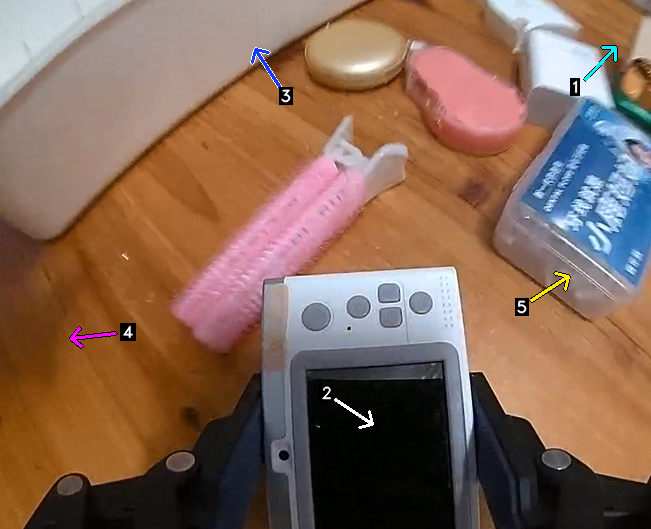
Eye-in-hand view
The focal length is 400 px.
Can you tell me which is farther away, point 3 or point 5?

Point 3 is the farther one.

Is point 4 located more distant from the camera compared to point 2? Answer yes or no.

yes

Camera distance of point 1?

20.0 cm, roughly.

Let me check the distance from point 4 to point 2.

About 13.7 cm, straight-line.

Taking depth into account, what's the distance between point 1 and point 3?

Looks like 24.6 cm.

